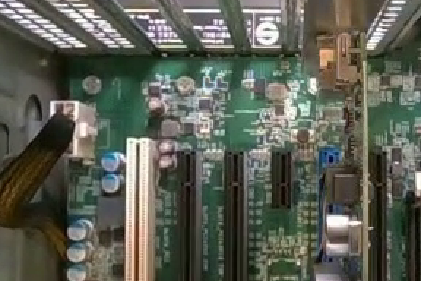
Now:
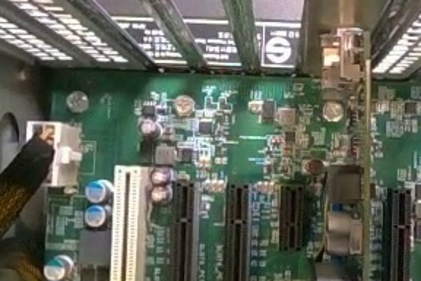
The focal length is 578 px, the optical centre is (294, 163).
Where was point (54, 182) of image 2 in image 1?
[75, 152]
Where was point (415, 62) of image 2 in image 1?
[383, 37]
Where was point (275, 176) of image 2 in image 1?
[267, 144]
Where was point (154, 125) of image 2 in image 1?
[159, 102]
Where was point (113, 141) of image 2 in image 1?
[124, 118]
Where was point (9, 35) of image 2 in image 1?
[34, 25]
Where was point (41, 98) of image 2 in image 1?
[60, 84]
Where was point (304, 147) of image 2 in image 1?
[292, 118]
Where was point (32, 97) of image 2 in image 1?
[52, 82]
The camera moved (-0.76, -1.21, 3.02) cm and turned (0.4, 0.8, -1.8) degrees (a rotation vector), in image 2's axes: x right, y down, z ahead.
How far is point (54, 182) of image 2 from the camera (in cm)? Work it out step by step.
Match in image 1: (75, 152)
Lens distortion: small
With the camera's turn undone = (75, 152) rotated by (-0.4, -0.8, 1.8) degrees = (66, 149)
Parallax in y = 149 − 182 = -33 px
Pixels from centre = 149 − 163 = -14 px
Depth = (focal length × move down − pixels from centre × move ahead) ÷ parallax = (578 × (-1.21) − (-14) × 3.02) ÷ (-33) = (-699.38 − (-42.28)) ÷ (-33) = -657.1 ÷ (-33) = 19.9 cm
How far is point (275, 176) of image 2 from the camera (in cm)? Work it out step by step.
Match in image 1: (267, 144)
Lens distortion: small
With the camera's turn undone = (267, 144) rotated by (-0.4, -0.8, 1.8) degrees = (259, 147)
Parallax in y = 147 − 176 = -29 px
Pixels from centre = 147 − 163 = -16 px
Depth = (focal length × move down − pixels from centre × move ahead) ÷ parallax = (578 × (-1.21) − (-16) × 3.02) ÷ (-29) = (-699.38 − (-48.32)) ÷ (-29) = -651.06 ÷ (-29) = 22.5 cm
